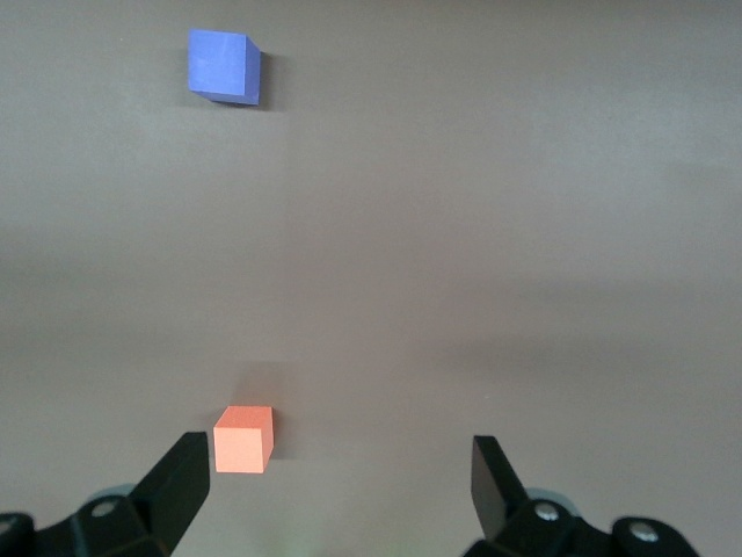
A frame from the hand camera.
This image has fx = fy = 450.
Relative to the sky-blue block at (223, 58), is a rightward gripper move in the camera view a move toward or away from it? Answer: Away from
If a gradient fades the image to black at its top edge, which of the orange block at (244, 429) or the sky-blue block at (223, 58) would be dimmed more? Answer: The sky-blue block
